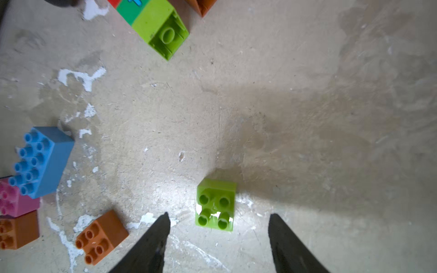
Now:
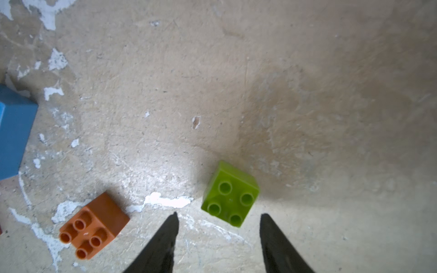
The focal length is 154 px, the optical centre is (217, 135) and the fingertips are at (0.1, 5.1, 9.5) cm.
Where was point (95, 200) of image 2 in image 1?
[103, 215]
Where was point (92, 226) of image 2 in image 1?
[99, 236]
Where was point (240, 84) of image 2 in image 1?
[215, 127]
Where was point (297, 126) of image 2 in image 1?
[264, 162]
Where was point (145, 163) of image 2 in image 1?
[143, 187]
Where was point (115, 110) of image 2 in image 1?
[124, 146]
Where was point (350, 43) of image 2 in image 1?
[304, 94]
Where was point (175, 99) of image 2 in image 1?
[166, 138]
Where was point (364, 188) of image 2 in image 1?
[334, 224]
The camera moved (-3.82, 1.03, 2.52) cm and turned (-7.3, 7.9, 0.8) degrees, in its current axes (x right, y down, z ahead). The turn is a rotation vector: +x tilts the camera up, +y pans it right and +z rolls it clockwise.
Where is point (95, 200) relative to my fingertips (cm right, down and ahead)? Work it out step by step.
In image 1: (103, 215)
Lens distortion: small
With the camera's turn undone = (103, 215) rotated by (7.3, -7.9, -0.8) degrees = (76, 201)
Disparity in x = 76 - 95 = -19 px
Pixels from centre = 76 - 217 = -141 px
Depth = (focal length * move right - pixels from centre * move ahead) / disparity = (154 * (-3.82) - (-141) * 2.52) / (-19) = (-588.28 - (-355.32)) / (-19) = -232.96 / (-19) = 12.3 cm
Right of the camera: about -9.8 cm
Down from the camera: about 4.9 cm
From the fingertips = (right, down, depth) - fingertips = (-9.8, 4.9, 12.3) - (0.1, 5.1, 9.5) = (-9.9, -0.2, 2.8) cm
Would closing now pinch that exact spot? no
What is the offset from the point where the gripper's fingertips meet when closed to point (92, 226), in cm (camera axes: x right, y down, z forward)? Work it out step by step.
In image 1: (99, 236)
Lens distortion: small, but non-square pixels can throw off triangulation
Depth by eye: about 11.6 cm
Right of the camera: about -9.4 cm
Down from the camera: about 6.4 cm
From the fingertips = (right, down, depth) - fingertips = (-9.4, 6.4, 11.6) - (0.1, 5.1, 9.5) = (-9.5, 1.3, 2.1) cm
Would closing now pinch that exact spot? no
